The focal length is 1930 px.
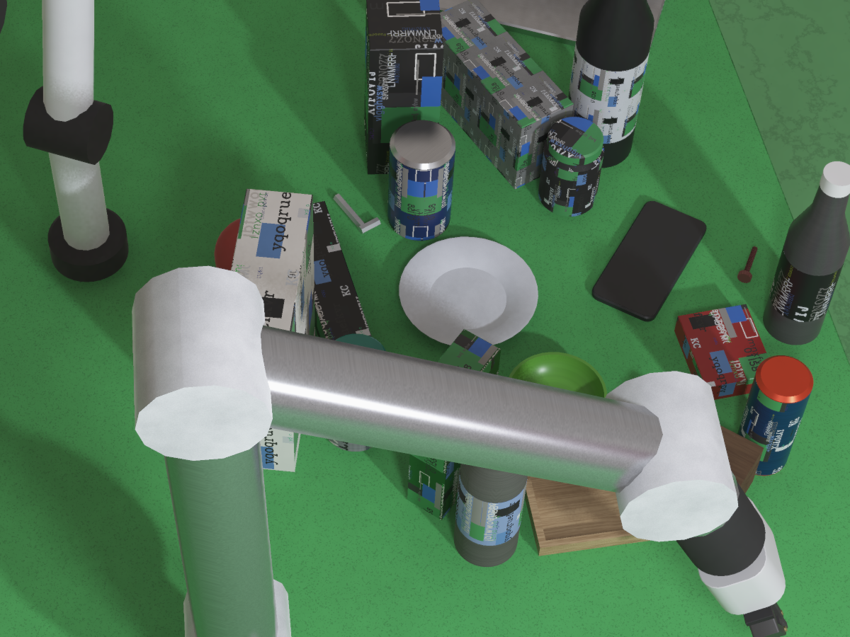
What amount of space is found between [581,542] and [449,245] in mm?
368

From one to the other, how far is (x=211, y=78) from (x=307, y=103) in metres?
0.113

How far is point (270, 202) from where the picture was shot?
5.715 feet

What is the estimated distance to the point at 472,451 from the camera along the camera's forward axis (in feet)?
4.390

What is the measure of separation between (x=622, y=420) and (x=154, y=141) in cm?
85.4

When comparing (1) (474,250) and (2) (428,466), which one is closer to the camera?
(2) (428,466)

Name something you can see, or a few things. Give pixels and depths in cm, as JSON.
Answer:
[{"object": "bottle", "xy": [811, 262], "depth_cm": 184.0}, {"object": "plate", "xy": [468, 290], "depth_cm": 196.8}]

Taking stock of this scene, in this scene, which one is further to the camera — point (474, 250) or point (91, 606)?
point (474, 250)

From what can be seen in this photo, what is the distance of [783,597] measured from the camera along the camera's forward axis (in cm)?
177.6

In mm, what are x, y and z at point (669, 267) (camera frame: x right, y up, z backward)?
(253, 53, -1990)

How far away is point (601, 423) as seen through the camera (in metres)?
1.378

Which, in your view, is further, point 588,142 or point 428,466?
point 588,142

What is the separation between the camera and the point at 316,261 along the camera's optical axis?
76.29 inches

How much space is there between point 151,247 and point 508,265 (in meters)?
0.369

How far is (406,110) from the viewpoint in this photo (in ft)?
6.500

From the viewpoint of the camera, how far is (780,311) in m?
1.917

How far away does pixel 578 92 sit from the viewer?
2.006 metres

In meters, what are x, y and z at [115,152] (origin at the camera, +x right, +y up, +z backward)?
(-0.332, 0.178, -2.066)
